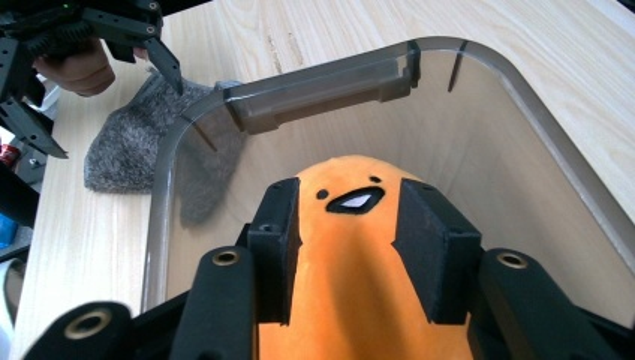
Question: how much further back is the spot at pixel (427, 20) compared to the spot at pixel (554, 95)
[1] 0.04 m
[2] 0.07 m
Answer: 2

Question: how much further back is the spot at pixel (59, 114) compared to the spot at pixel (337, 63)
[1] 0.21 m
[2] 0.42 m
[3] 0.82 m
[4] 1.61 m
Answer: 1

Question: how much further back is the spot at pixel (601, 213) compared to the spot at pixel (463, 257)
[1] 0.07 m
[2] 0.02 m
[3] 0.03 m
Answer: 3

